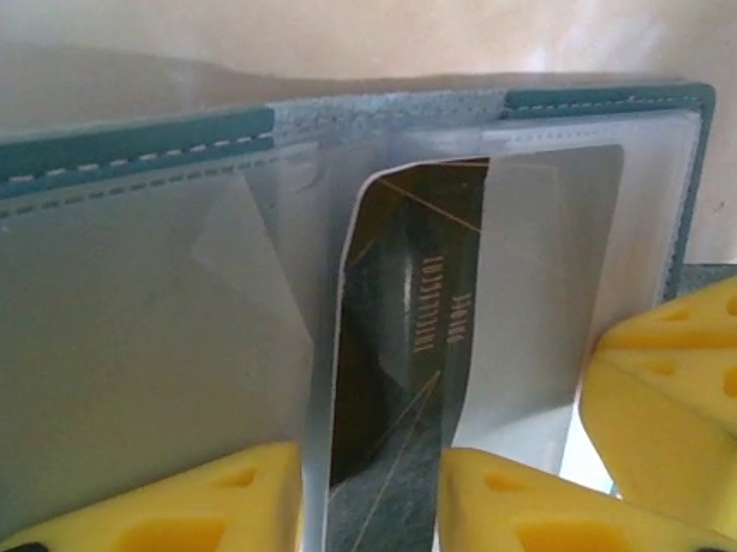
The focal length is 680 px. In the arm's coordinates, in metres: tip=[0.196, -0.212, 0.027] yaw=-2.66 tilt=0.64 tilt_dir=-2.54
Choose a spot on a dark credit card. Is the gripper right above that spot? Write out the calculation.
Dark credit card: pixel (403, 312)
Going straight down, the gripper lands at: (359, 466)
Gap right in the image ≈ 0.007 m
Gap up in the image ≈ 0.022 m
Image right, in the arm's axes = (cos(yaw), sin(yaw)) = (cos(-2.66), sin(-2.66)) = (-0.886, -0.463)
Image up, in the arm's axes = (-sin(yaw), cos(yaw)) = (0.463, -0.886)
Move = gap right × image right + gap up × image up = 0.007 × (-0.886, -0.463) + 0.022 × (0.463, -0.886) = (0.004, -0.023) m
Target = tip + move = (0.196, -0.212) + (0.004, -0.023) = (0.200, -0.235) m
Length of the move = √(0.004² + (-0.023)²) = 0.023 m
Lined up (within 0.02 m)? 0.023 ≥ 0.02, so no
